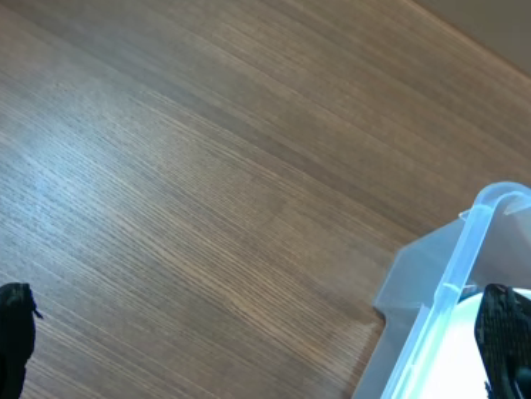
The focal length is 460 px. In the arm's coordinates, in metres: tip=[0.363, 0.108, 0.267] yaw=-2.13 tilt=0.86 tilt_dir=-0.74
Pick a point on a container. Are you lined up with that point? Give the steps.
Container: pixel (516, 244)
Spot straight below the gripper: (182, 322)
Offset right in the picture ≈ 0.230 m
Offset up in the picture ≈ 0.053 m
Picture right, in the arm's axes = (cos(yaw), sin(yaw)) = (cos(-2.13), sin(-2.13)) = (-0.531, -0.848)
Picture up, in the arm's axes = (-sin(yaw), cos(yaw)) = (0.848, -0.531)
Move = offset right × picture right + offset up × picture up = 0.230 × (-0.531, -0.848) + 0.053 × (0.848, -0.531) = (-0.077, -0.223) m
Target = tip + move = (0.363, 0.108) + (-0.077, -0.223) = (0.286, -0.115) m
Length of the move = √((-0.077)² + (-0.223)²) = 0.236 m
Lined up (within 0.02 m)? 0.236 ≥ 0.02, so no
